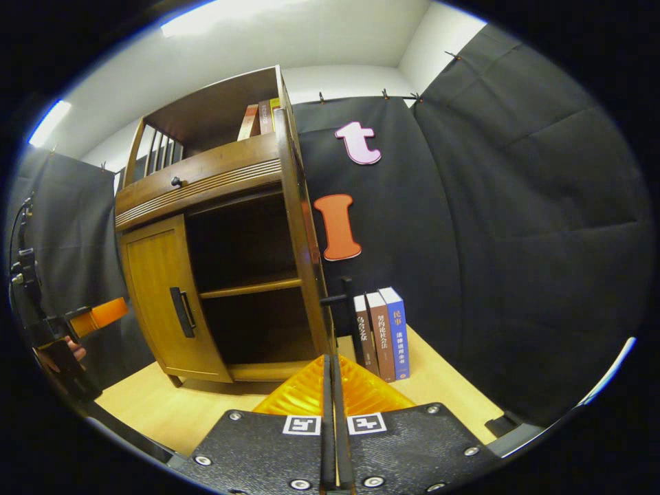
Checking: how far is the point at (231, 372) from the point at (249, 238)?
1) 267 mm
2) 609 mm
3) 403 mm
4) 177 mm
2
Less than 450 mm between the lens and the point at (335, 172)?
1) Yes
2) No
2
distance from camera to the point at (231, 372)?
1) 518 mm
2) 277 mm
1
